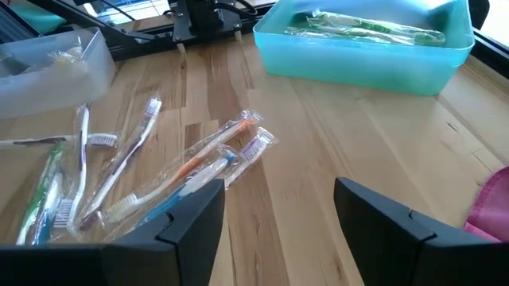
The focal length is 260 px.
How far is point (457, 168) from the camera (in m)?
0.24
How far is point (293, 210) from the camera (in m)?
0.24
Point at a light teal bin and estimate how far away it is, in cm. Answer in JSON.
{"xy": [366, 48], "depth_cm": 29.8}
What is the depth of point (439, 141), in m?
0.27
